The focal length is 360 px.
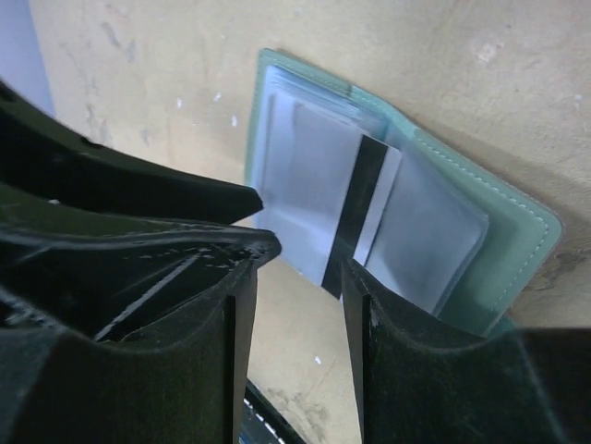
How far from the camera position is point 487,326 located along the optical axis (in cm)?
13.0

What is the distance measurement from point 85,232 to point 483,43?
0.466 feet

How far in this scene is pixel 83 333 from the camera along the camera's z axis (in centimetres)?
12.7

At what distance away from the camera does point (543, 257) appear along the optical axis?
114 millimetres

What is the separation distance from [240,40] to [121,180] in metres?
0.106

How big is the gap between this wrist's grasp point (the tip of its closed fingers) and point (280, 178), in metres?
0.057

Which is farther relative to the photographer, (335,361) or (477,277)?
(335,361)

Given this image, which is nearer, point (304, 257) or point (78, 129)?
point (304, 257)

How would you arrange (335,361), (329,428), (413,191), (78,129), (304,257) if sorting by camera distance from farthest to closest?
1. (78,129)
2. (329,428)
3. (335,361)
4. (304,257)
5. (413,191)

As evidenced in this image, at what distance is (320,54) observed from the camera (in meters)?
0.165

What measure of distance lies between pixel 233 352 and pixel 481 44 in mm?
123

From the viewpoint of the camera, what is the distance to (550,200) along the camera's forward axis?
11.6cm

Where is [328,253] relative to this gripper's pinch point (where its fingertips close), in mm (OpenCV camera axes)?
(14, -2, 31)

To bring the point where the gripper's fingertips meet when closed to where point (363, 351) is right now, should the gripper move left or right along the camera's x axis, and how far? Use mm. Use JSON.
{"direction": "right", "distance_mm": 18}

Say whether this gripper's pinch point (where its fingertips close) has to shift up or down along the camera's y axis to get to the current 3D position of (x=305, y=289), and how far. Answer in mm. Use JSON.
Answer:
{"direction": "down", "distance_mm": 24}

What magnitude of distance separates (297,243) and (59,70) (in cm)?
48.5

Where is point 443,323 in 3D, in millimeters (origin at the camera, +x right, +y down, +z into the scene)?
(33, 22, 83)

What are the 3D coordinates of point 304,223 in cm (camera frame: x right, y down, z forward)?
(0.1, -0.2, 18.6)

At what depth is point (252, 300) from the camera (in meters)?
0.134

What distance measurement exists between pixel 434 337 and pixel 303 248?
0.410 feet

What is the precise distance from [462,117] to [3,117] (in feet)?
0.539

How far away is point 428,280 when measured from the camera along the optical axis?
0.135m

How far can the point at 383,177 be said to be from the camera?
0.143m

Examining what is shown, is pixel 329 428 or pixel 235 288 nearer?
pixel 235 288

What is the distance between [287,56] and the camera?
17.8 centimetres

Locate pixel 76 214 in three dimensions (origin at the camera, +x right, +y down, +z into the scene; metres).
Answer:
(-0.074, -0.004, 0.118)

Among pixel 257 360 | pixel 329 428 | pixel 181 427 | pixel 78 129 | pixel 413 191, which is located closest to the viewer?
pixel 181 427
